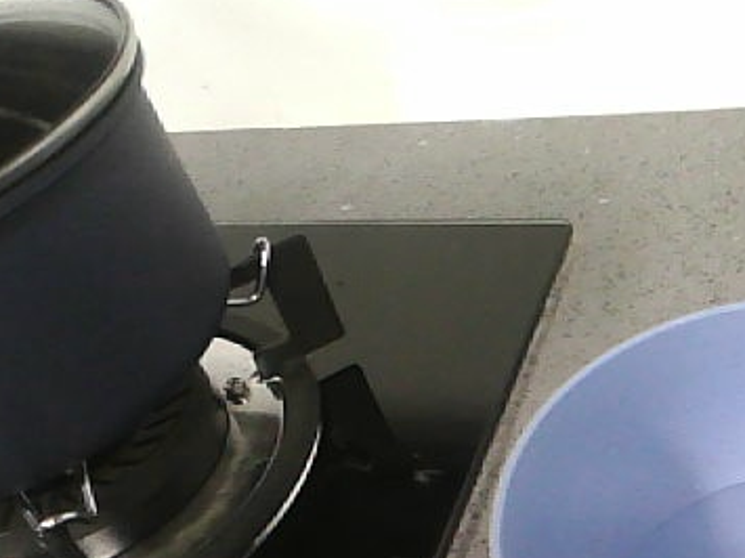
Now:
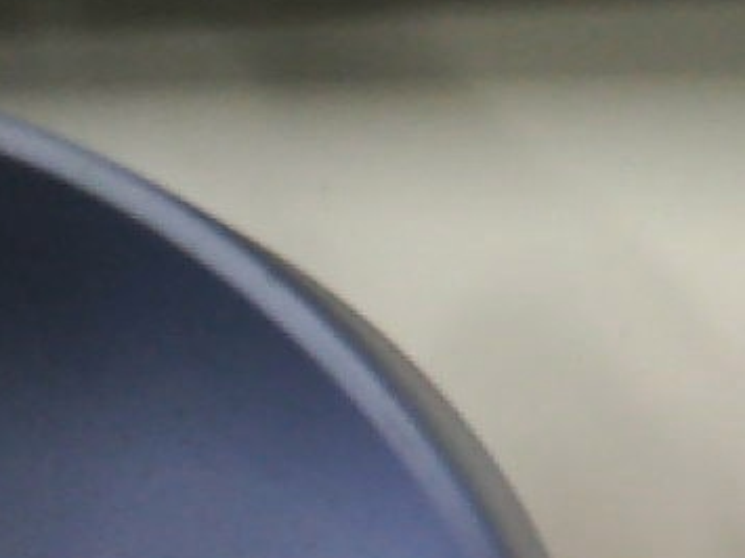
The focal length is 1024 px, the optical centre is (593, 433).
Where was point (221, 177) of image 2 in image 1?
out of view
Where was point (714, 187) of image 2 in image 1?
out of view
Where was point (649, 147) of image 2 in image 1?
out of view
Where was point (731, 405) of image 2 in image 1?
out of view
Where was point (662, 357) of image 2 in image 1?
out of view
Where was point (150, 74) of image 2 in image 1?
out of view
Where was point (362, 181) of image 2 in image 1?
out of view
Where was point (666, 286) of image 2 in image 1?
out of view
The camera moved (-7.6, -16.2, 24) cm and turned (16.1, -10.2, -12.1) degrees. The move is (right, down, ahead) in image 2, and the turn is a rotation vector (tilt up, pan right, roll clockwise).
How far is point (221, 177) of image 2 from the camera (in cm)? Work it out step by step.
In image 1: out of view, so can't triangulate
Depth ≈ 33.7 cm
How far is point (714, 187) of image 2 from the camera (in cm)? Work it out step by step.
In image 1: out of view, so can't triangulate
Depth ≈ 27.7 cm
